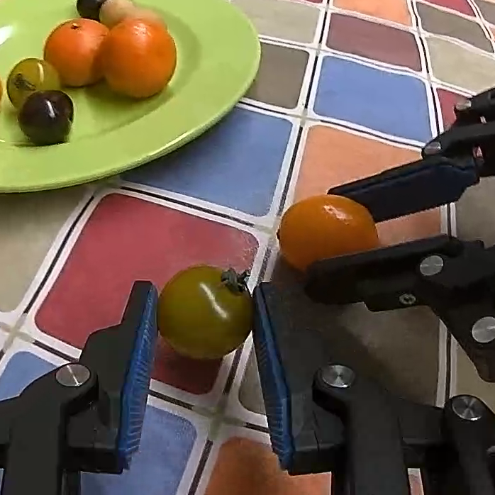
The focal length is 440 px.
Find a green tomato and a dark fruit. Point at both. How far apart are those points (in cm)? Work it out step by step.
Green tomato: pixel (207, 302), depth ≈ 11.3 cm
Dark fruit: pixel (45, 116), depth ≈ 18.2 cm
Gap across the image ≈ 9.4 cm
Depth gap = 18.2 - 11.3 = 6.9 cm
Straight-line distance = sqrt(gap across the image^2 + depth gap^2) = sqrt(9.4^2 + 6.9^2) = 11.7 cm
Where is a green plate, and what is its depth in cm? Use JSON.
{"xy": [116, 132], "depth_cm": 19.2}
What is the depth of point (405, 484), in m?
0.049
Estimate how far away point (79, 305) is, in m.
0.149
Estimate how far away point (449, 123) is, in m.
0.223
